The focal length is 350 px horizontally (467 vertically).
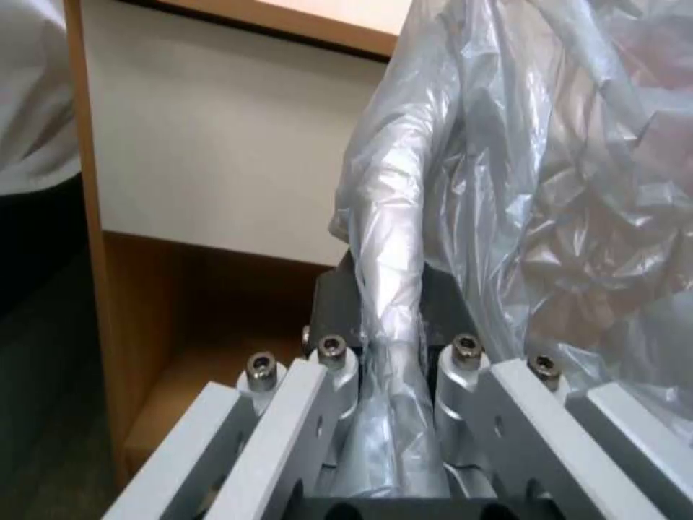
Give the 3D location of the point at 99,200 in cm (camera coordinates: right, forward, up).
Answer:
(-21.8, 30.6, 3.8)

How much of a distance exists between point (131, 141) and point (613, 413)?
33.5cm

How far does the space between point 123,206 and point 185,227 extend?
0.177 ft

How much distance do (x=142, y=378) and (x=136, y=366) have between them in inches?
0.87

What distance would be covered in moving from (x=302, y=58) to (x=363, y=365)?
0.23m

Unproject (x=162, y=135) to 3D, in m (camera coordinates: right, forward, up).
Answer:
(-0.154, 0.290, 0.077)

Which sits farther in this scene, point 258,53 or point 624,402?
point 258,53

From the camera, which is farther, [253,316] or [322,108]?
[253,316]

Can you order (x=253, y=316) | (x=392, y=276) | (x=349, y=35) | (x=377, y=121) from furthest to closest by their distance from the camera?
(x=253, y=316)
(x=349, y=35)
(x=377, y=121)
(x=392, y=276)

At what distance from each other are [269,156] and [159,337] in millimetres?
297

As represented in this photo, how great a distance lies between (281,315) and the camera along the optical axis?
636 millimetres

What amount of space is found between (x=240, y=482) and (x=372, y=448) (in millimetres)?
39

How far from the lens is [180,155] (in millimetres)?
296

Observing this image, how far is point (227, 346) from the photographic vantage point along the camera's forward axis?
556 millimetres

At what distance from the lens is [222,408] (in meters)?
0.08

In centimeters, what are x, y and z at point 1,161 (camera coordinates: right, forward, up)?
(-27.9, 28.1, 5.9)

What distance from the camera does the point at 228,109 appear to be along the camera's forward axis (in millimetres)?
286

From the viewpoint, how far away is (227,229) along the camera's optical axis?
320mm

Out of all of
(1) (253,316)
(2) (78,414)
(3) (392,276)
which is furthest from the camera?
(1) (253,316)

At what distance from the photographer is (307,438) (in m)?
0.08

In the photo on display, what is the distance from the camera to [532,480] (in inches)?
2.80

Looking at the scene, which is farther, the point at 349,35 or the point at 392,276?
the point at 349,35

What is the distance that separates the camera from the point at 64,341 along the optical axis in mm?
472
